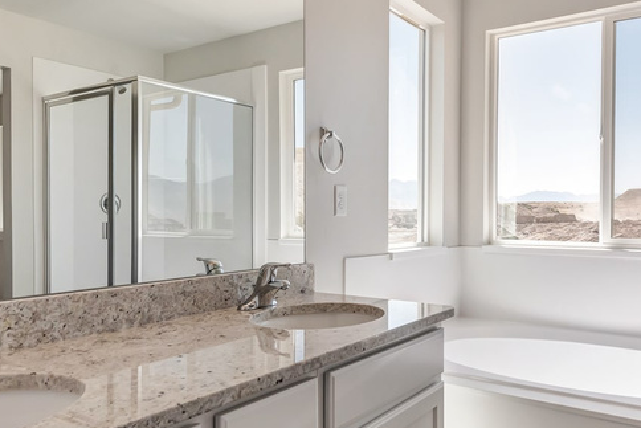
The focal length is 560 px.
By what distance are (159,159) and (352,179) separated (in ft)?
2.94

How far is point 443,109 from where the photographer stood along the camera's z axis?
300cm

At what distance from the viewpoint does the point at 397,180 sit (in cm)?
280

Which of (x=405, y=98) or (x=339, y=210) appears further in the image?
(x=405, y=98)

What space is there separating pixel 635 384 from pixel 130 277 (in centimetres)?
219

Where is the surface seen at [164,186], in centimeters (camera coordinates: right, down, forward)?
(-42, -8, 155)

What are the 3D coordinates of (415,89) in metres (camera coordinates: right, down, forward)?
(0.51, -0.67, 2.96)

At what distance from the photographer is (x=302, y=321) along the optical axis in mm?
1728

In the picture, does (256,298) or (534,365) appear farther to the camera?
(534,365)

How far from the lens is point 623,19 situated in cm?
271

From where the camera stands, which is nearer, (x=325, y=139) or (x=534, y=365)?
(x=325, y=139)

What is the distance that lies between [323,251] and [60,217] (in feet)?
3.30

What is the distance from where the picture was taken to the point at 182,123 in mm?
1596

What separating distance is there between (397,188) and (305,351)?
176 cm

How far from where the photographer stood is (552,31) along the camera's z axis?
2.92 meters

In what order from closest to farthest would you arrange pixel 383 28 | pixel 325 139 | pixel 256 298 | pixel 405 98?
pixel 256 298, pixel 325 139, pixel 383 28, pixel 405 98

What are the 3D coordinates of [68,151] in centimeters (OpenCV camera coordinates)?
(-56, -14, 128)

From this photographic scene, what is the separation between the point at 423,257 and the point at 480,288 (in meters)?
0.53

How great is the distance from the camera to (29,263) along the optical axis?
3.97 feet

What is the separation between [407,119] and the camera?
2.88 meters

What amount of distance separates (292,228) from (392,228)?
3.19 feet

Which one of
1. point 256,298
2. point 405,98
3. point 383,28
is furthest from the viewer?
point 405,98

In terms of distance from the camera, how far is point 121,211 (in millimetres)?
1401
